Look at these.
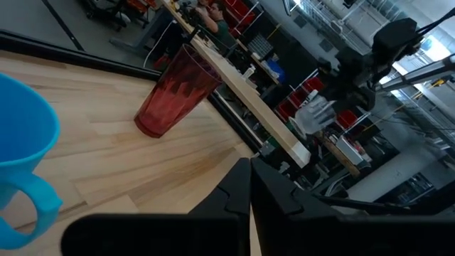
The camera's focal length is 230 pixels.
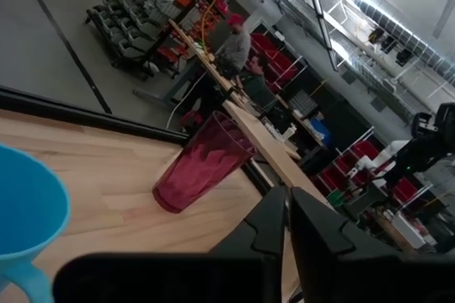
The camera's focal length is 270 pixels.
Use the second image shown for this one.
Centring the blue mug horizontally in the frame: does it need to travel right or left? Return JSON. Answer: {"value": "right"}
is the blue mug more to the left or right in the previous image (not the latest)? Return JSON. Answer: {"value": "left"}
